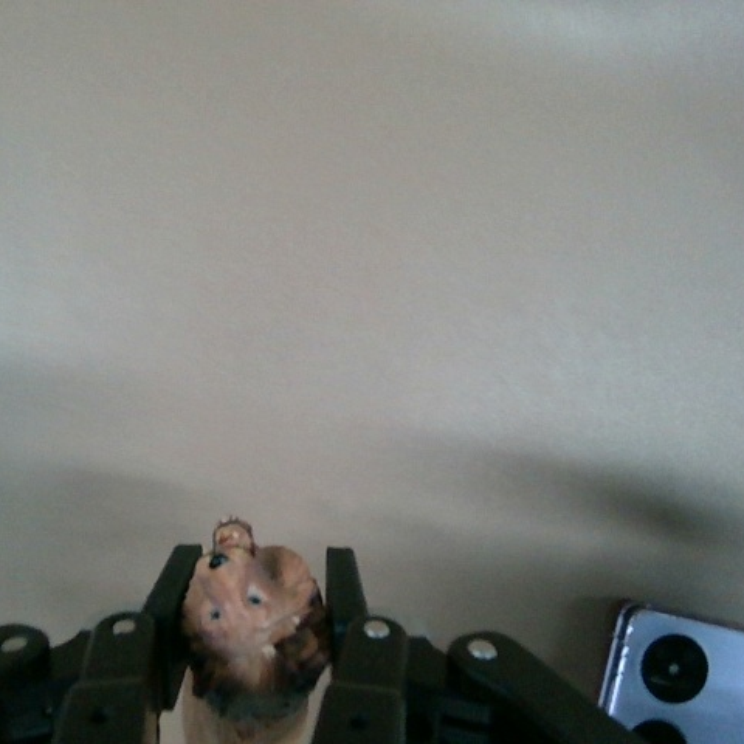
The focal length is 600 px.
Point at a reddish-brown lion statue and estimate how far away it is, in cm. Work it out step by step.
Pixel: (254, 619)
Opposite edges: (182, 630), (329, 630)
Size in pixels = 329 - 182 = 147 px
Real size ≈ 3.1 cm
Depth = focal length * real size / size in pixels = 600 * 3.1 / 147 = 12.7 cm
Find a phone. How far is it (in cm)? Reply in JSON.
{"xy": [690, 679], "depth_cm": 27.1}
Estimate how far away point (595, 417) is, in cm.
28.5
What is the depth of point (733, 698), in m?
0.27
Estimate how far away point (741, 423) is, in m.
0.29
